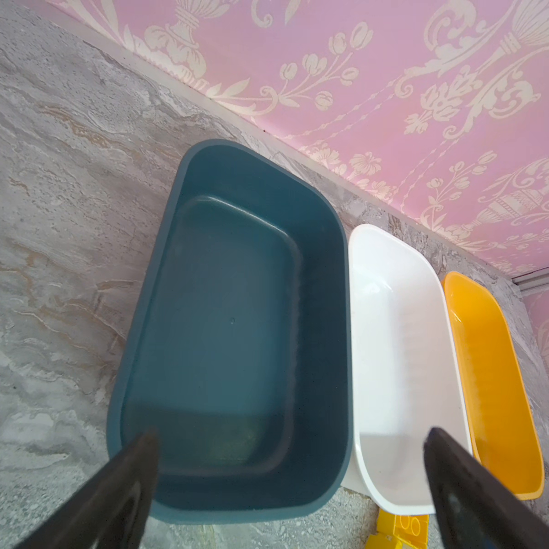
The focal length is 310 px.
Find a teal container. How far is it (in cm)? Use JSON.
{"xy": [236, 367], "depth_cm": 25.8}
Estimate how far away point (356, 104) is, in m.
0.380
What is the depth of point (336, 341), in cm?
26.3
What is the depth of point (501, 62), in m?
0.335
